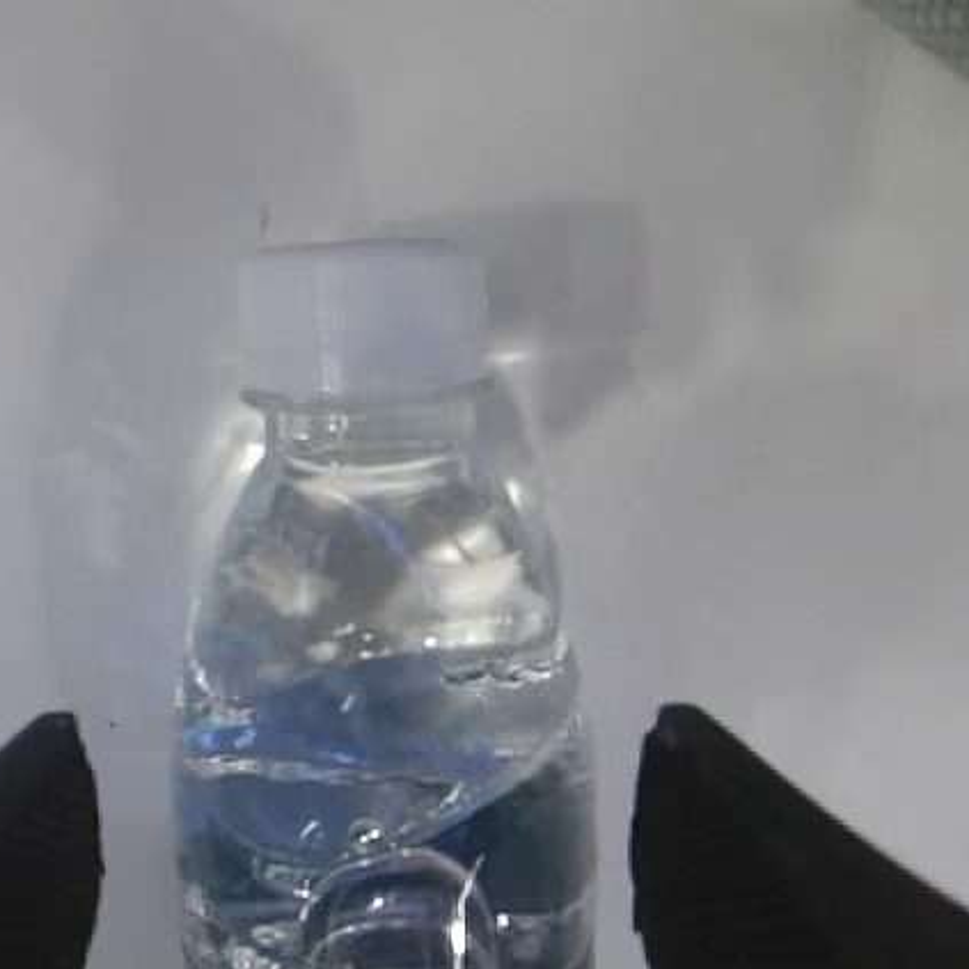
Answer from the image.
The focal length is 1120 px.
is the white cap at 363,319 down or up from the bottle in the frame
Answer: up
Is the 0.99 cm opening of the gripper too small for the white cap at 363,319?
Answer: yes
